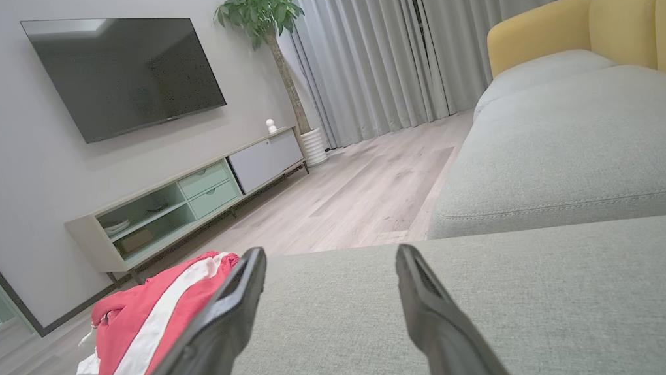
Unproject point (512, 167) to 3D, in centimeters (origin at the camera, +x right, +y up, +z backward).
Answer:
(32.4, 3.5, -59.2)

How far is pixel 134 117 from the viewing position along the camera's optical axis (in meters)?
2.193

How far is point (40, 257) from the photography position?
1.666 meters

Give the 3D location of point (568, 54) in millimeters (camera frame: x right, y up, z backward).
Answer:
(1339, 753, -1922)

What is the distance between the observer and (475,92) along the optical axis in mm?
3357

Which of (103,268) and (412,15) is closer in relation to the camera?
(103,268)

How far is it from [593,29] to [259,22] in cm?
264.0

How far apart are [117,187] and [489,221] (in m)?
2.292

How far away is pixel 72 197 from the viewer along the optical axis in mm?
1857

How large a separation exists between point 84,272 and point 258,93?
87.75 inches

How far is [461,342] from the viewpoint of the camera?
0.068 metres

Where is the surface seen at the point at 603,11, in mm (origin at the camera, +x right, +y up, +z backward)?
(1376, 895, -1716)

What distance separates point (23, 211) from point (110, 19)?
1.358 meters

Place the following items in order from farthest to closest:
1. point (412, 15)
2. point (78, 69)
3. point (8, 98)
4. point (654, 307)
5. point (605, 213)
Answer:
point (412, 15)
point (78, 69)
point (8, 98)
point (605, 213)
point (654, 307)

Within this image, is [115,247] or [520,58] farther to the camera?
[520,58]

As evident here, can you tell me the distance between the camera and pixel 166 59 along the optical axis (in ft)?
8.148

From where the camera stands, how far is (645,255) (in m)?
0.259

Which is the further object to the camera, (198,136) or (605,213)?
(198,136)

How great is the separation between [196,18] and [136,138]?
1291 millimetres

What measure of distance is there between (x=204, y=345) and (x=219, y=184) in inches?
94.91

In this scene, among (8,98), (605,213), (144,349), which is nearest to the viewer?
(144,349)

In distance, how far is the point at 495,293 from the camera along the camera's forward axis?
10.63 inches

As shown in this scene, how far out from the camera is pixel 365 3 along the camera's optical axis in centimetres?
354.3
